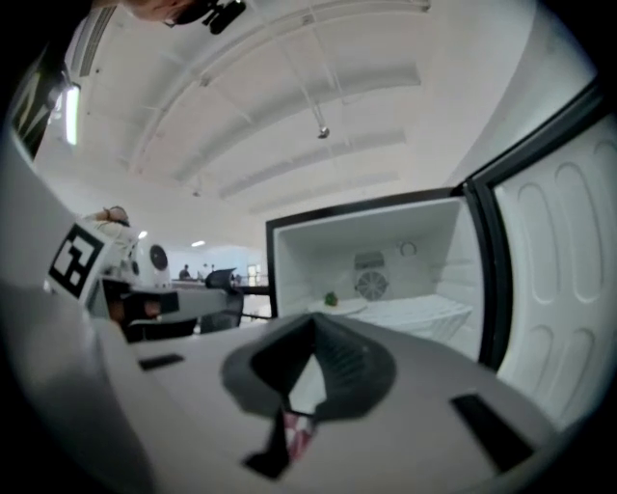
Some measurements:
Looking at the smooth white liner @ (317, 260) and point (358, 154), the one further back is point (358, 154).
Between point (236, 317) and point (271, 211), the one that lies farther from the camera is point (271, 211).
distance from the smooth white liner @ (317, 260) to point (321, 199) is roughly 388.7 cm
With point (335, 211) set to zero depth, point (262, 112) sits at 141.5 cm.
The Euclidean distance from point (358, 154) to point (335, 211) measures 341.3 cm.
